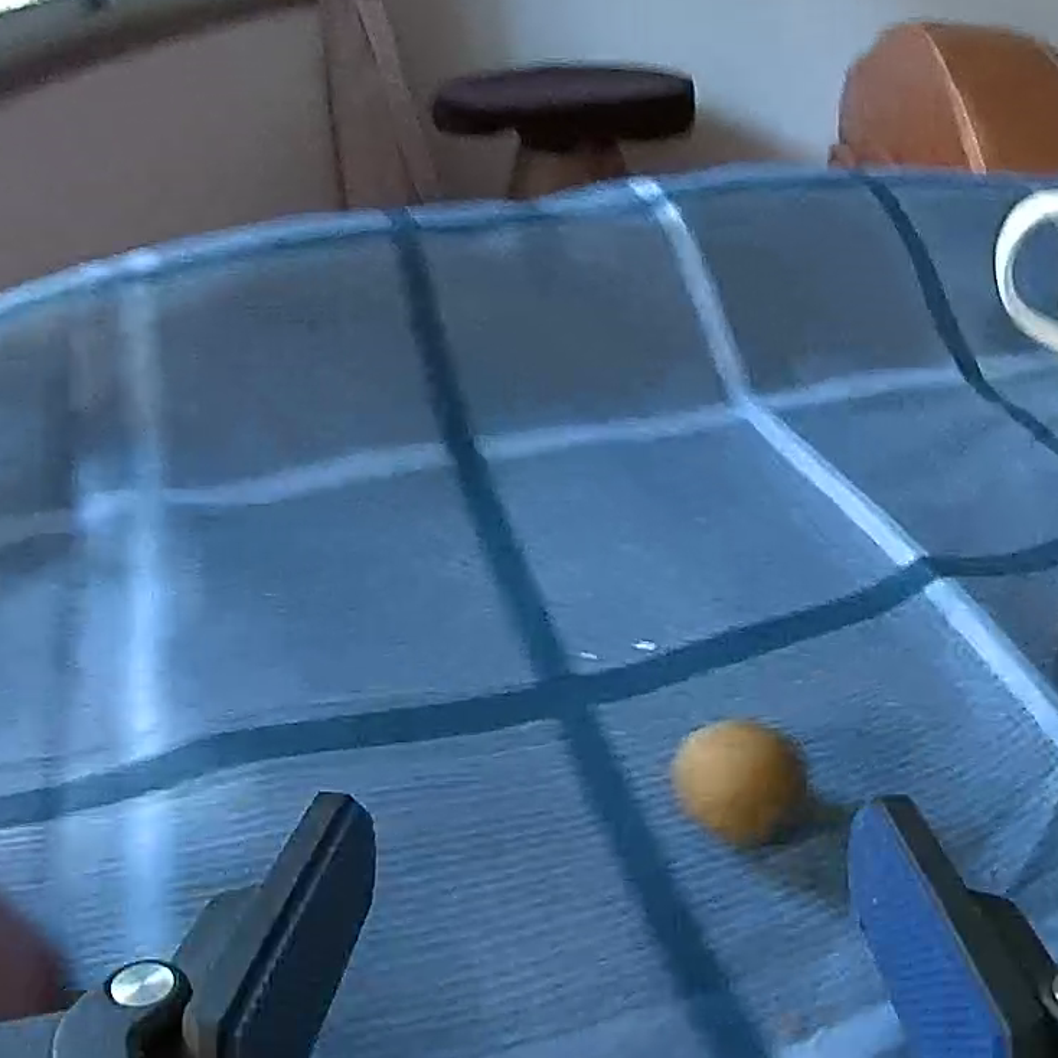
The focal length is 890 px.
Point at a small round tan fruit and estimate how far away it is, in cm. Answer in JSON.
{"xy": [737, 777], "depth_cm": 16.8}
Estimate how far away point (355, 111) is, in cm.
203.1
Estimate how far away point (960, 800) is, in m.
0.181
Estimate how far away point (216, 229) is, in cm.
168.8
